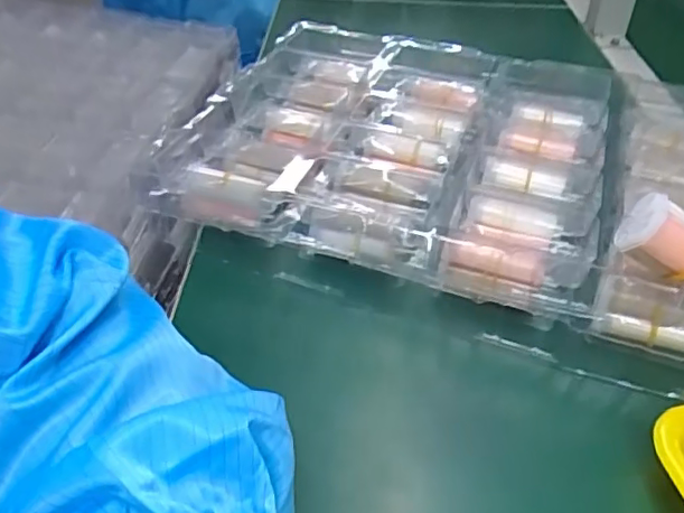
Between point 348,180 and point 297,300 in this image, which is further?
point 348,180

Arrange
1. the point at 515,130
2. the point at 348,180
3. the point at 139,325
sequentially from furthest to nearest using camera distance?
the point at 515,130 > the point at 348,180 > the point at 139,325

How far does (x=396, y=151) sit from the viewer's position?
0.508m

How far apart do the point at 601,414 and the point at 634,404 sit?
2.0 centimetres

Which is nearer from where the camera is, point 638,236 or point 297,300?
point 638,236

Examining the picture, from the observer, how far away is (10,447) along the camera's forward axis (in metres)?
0.257

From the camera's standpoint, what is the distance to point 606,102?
0.530 meters

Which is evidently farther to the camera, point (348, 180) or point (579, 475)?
point (348, 180)

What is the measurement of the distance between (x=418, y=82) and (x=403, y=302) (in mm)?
254

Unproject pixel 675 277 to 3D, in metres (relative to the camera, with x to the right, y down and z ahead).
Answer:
(0.183, 0.011, 0.343)

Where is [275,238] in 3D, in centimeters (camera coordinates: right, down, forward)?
(-4.4, -1.2, 42.6)

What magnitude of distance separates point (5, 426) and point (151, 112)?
401 mm

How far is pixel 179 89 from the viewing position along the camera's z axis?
65.2 centimetres

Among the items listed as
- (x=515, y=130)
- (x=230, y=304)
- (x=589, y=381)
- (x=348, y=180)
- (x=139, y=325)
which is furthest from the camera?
(x=515, y=130)

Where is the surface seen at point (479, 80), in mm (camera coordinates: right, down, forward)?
(128, -163, 584)

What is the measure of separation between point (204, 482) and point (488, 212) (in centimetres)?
27.5

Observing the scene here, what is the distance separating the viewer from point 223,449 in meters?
0.247

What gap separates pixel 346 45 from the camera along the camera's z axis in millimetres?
612

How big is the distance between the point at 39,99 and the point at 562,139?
0.463 m

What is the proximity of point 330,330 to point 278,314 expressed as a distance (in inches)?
1.39

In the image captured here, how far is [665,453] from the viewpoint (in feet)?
0.982

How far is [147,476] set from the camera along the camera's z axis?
0.227m

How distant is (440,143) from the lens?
496mm
